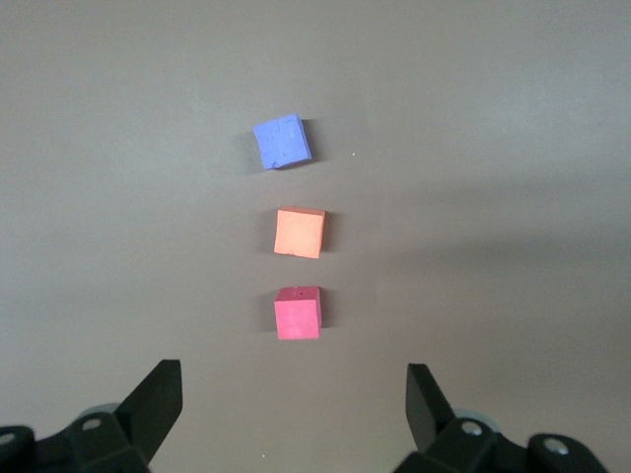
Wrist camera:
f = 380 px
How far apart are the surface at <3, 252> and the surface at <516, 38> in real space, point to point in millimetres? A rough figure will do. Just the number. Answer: 840
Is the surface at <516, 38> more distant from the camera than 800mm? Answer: Nope
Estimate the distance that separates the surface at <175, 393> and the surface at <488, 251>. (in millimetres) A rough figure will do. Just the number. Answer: 524
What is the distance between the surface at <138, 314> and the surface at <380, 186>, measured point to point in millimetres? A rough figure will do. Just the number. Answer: 440
